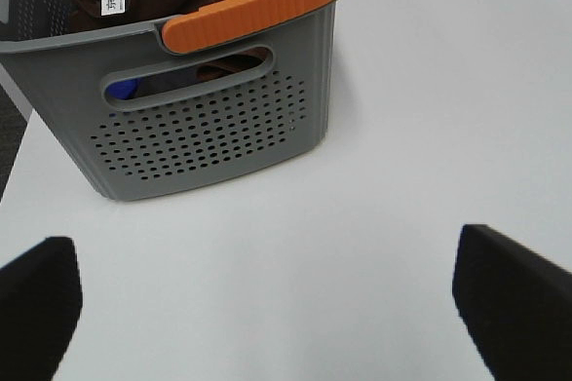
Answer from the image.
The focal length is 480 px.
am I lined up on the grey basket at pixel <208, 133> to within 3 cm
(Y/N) N
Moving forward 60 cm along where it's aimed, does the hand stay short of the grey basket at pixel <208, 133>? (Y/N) N
